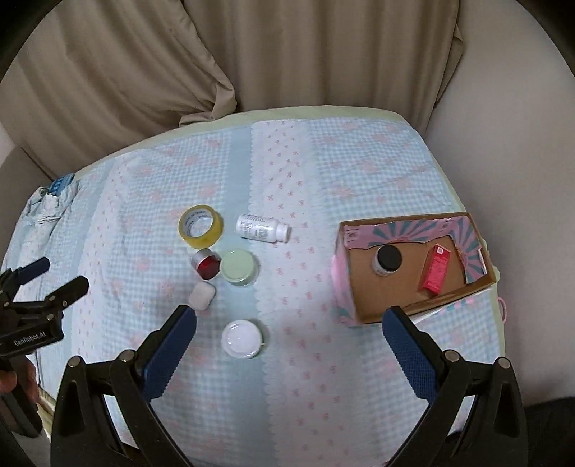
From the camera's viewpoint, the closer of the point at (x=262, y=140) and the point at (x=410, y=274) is the point at (x=410, y=274).
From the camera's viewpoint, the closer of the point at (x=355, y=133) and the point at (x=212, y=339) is the point at (x=212, y=339).
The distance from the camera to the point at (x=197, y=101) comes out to 0.65 m.
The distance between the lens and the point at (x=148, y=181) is 0.57 m.
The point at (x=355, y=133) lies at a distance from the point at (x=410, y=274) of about 0.46 m.
